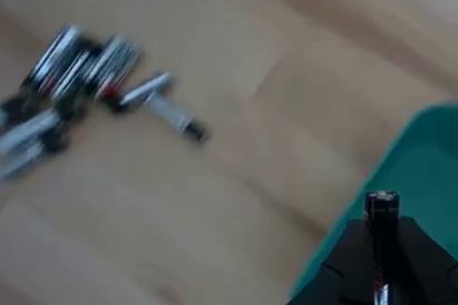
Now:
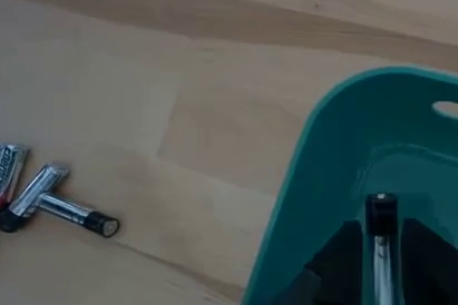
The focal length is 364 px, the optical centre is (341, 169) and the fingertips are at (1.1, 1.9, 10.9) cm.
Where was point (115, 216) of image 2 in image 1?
[206, 128]
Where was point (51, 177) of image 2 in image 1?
[163, 82]
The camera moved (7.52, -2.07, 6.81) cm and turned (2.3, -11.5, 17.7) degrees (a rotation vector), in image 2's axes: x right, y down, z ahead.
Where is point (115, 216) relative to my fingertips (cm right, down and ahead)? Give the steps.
Same point in image 1: (206, 128)
Lens distortion: small
With the camera's turn undone = (206, 128) rotated by (-2.3, 11.5, -17.7) degrees = (280, 174)
Disparity in x = 280 - 115 = 165 px
Pixels from centre = 280 - 341 = -61 px
Depth = (focal length · move right - pixels from centre · move ahead) / disparity = (364 · 7.52 - (-61) · 6.81) / 165 = (2737.28 - (-415.41)) / 165 = 3152.69 / 165 = 19.1 cm
Right of the camera ≈ -12.0 cm
Down from the camera ≈ 2.5 cm
Offset = (right, down, depth) - fingertips = (-12.0, 2.5, 19.1) - (1.1, 1.9, 10.9) = (-13.1, 0.6, 8.2) cm
Would closing now pinch that exact spot? no
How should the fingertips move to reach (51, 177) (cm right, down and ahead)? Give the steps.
Same point in image 1: (163, 82)
Lens distortion: small
With the camera's turn undone = (163, 82) rotated by (-2.3, 11.5, -17.7) degrees = (232, 146)
Disparity in x = 232 - 51 = 181 px
Pixels from centre = 232 - 341 = -109 px
Depth = (focal length · move right - pixels from centre · move ahead) / disparity = (364 · 7.52 - (-109) · 6.81) / 181 = (2737.28 - (-742.29)) / 181 = 3479.57 / 181 = 19.2 cm
Right of the camera ≈ -15.5 cm
Down from the camera ≈ 0.4 cm
Offset = (right, down, depth) - fingertips = (-15.5, 0.4, 19.2) - (1.1, 1.9, 10.9) = (-16.6, -1.5, 8.3) cm
Would closing now pinch that exact spot? no
